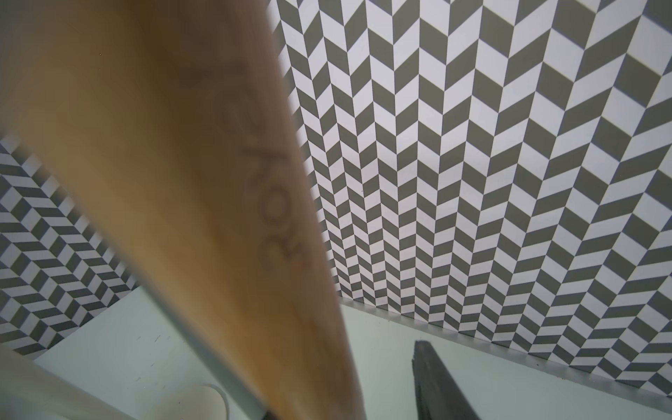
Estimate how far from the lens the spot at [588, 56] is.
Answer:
Around 0.167 m.
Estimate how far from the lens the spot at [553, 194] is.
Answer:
Around 0.220 m.
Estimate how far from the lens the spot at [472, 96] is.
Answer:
Around 0.207 m.
